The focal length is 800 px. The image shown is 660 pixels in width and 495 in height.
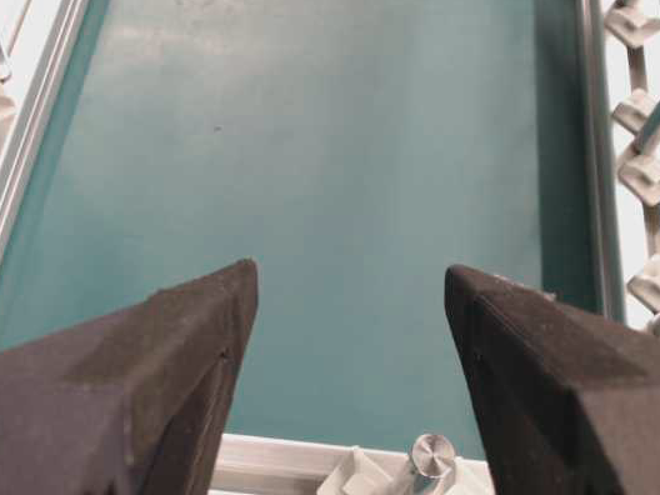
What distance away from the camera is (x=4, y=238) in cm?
31.5

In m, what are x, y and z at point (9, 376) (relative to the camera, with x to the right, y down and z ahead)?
(-0.033, 0.013, 0.083)

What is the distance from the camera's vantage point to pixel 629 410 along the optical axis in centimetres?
7.5

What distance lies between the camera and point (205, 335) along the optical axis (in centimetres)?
11.3

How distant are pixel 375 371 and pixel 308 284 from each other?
0.149 ft

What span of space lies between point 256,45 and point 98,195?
0.356 feet

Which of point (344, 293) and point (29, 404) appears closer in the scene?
point (29, 404)

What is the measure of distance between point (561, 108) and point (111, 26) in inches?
8.62

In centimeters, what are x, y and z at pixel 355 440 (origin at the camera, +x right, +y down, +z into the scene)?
(1.0, 7.2, 29.6)

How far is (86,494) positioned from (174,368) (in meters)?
0.029

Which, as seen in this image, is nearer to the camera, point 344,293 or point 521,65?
point 344,293

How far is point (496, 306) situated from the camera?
119 millimetres

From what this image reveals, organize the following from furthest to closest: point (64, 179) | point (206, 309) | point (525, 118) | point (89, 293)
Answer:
point (525, 118), point (64, 179), point (89, 293), point (206, 309)

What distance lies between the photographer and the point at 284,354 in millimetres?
310

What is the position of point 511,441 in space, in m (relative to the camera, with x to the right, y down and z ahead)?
(0.028, 0.030, 0.121)

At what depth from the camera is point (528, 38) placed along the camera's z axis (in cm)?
39.8

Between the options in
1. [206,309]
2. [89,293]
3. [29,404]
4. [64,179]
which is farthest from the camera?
[64,179]

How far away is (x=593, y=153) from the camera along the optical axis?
0.353 meters

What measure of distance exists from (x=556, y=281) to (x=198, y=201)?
0.155 meters

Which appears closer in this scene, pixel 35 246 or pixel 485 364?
pixel 485 364

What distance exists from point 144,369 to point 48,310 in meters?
0.242

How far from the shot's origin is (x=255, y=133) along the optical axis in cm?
35.8

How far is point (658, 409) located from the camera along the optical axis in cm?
7.5
